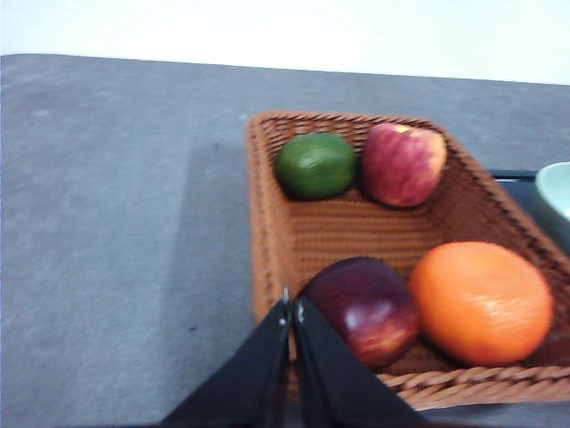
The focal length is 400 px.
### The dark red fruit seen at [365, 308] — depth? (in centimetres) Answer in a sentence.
Looking through the camera, the dark red fruit seen at [365, 308] is about 20.5 cm away.

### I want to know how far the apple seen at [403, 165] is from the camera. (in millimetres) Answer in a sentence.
The camera is separated from the apple seen at [403, 165] by 335 mm.

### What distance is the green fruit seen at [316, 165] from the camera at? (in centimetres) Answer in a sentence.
The range from the camera to the green fruit seen at [316, 165] is 34.0 cm.

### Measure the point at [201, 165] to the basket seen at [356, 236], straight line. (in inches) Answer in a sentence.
The basket seen at [356, 236] lies at a distance from the point at [201, 165] of about 7.4 in.

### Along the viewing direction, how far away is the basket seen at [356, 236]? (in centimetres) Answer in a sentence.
The range from the camera to the basket seen at [356, 236] is 33.8 cm.

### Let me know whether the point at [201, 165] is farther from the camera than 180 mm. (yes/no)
yes

